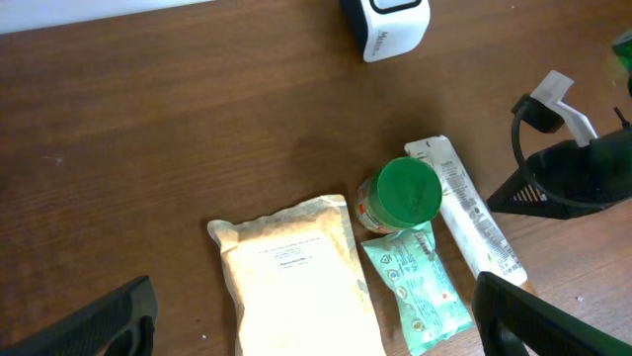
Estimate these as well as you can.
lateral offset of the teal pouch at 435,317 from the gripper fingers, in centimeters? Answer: Should be 12.1 centimeters right.
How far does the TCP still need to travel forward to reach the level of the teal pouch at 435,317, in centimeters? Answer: 15.6 centimeters or so.
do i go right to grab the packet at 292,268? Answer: no
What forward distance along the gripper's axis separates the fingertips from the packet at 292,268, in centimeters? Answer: 18.1 centimeters along the approach axis.
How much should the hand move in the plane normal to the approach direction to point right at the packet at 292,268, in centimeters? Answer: Go 2.4 centimeters left and 15.2 centimeters down.
